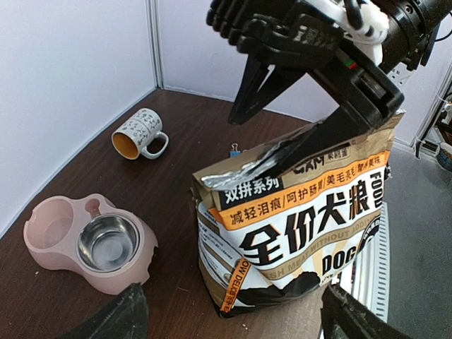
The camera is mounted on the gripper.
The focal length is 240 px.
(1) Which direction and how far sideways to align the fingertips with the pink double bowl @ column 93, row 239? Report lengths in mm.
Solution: 263 millimetres to the left to line up with the pink double bowl @ column 93, row 239.
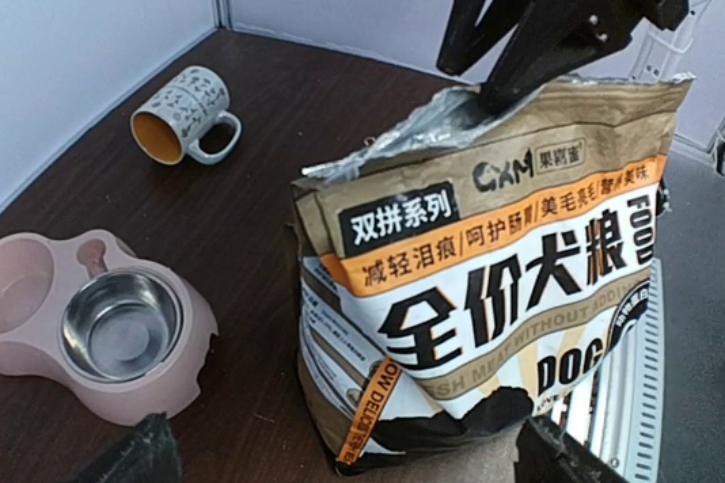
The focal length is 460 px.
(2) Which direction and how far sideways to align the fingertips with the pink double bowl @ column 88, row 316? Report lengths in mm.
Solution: 249 millimetres to the left to line up with the pink double bowl @ column 88, row 316.
